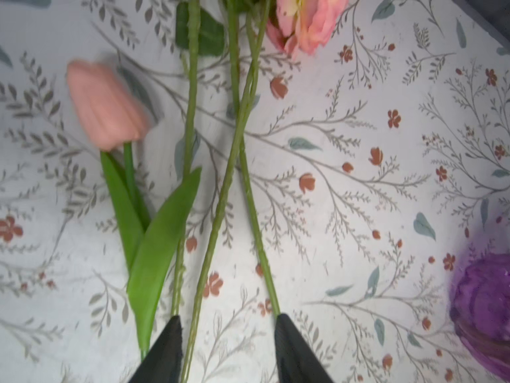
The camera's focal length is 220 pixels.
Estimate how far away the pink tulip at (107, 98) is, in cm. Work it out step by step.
Actual size ~ 2.8 cm
Opposite edges: (77, 113), (126, 90)
Apparent size = sqrt((126 - 77)**2 + (113 - 90)**2) = 54 px
Depth = focal length * actual size / apparent size = 220 * 2.8 / 54 = 11.4 cm
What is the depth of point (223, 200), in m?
0.156
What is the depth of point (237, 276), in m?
0.165
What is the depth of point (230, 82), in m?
0.167
